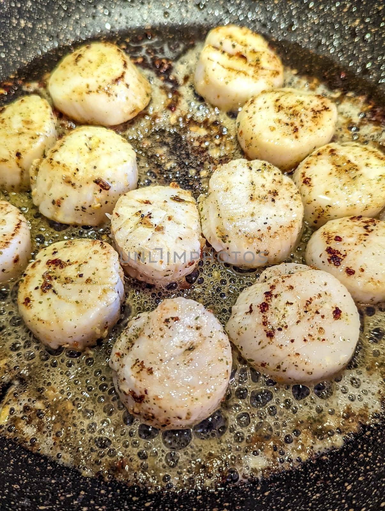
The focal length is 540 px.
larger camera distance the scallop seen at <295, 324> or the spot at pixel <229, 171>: The spot at pixel <229, 171>.
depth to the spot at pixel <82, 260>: 19.6 centimeters.
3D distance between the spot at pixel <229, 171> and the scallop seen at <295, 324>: 6.8 centimeters.
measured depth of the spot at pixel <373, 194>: 21.0 centimeters.
